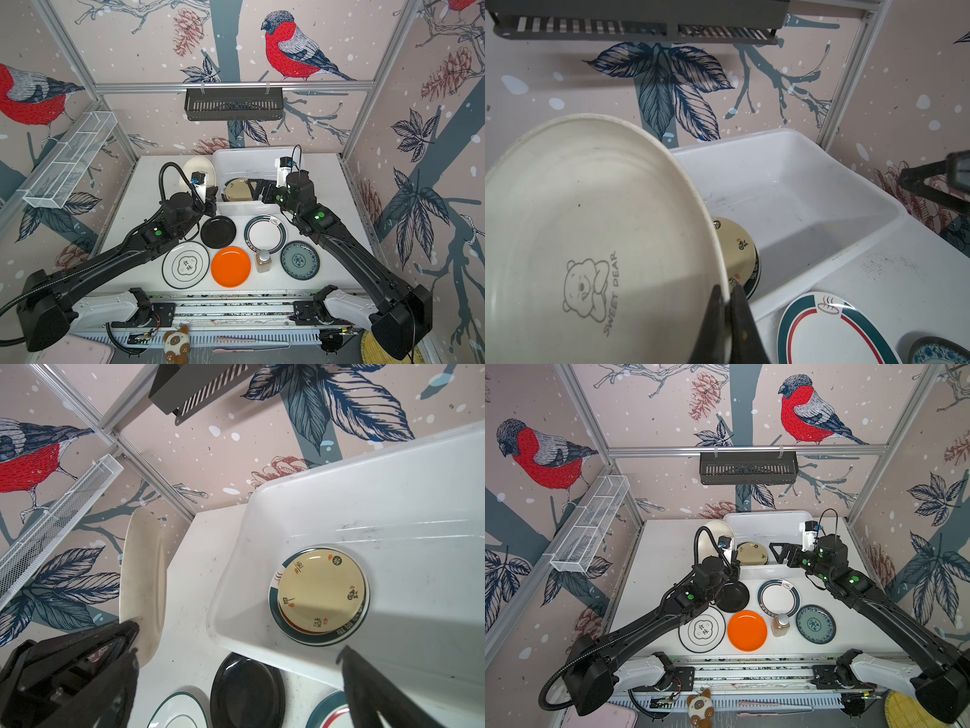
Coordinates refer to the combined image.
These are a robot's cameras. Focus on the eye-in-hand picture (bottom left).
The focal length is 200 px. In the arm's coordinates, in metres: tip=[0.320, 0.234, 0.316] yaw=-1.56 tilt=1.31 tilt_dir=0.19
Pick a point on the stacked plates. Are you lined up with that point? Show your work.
Stacked plates: pixel (321, 594)
Going straight down, the gripper lands at: (358, 725)
Gap right in the image: about 0.007 m (as if seen from straight overhead; perspective puts the point's pixel left of the landing spot)
Gap up in the image: about 0.174 m
Image right, in the arm's axes = (cos(yaw), sin(yaw)) = (cos(-1.56), sin(-1.56)) = (0.011, -1.000)
Image up, in the arm's axes = (-sin(yaw), cos(yaw)) = (1.000, 0.011)
Move = gap right * image right + gap up * image up = 0.007 * (0.011, -1.000) + 0.174 * (1.000, 0.011) = (0.174, -0.005) m
New position = tip + move = (0.320, 0.234) + (0.174, -0.005) = (0.494, 0.229) m
Distance to move = sqrt(0.174^2 + (-0.005)^2) = 0.174 m
Lined up (within 0.02 m)? 0.174 >= 0.02, so no
